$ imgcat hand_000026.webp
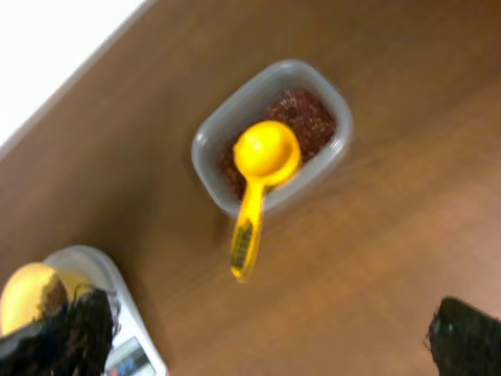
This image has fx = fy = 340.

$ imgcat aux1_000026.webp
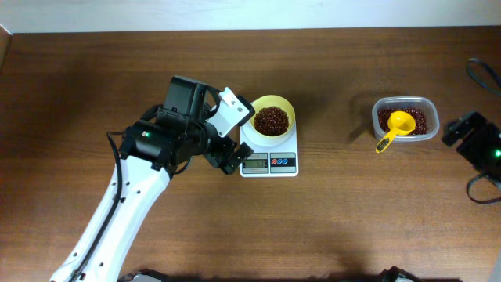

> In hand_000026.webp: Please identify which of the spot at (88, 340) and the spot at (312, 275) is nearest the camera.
the spot at (88, 340)
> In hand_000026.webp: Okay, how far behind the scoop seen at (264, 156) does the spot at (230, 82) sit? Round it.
0.11 metres
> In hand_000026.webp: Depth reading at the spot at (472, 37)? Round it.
0.34 metres
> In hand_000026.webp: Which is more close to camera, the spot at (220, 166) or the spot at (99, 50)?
the spot at (220, 166)
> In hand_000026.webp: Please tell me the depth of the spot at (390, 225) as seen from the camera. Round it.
0.35 metres
